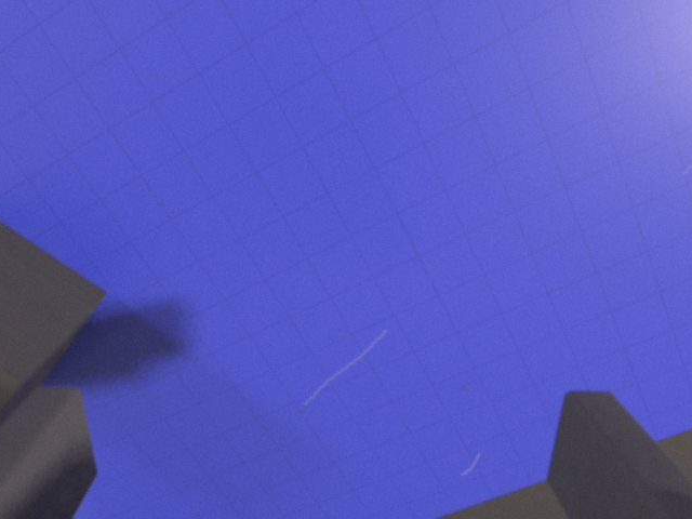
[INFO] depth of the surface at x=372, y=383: 0.171 m
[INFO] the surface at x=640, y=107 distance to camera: 0.139 m
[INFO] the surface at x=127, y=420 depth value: 0.174 m
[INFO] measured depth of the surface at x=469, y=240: 0.152 m
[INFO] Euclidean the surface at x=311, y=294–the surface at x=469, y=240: 0.052 m
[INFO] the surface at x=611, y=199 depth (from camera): 0.149 m
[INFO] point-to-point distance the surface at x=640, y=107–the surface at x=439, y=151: 0.055 m
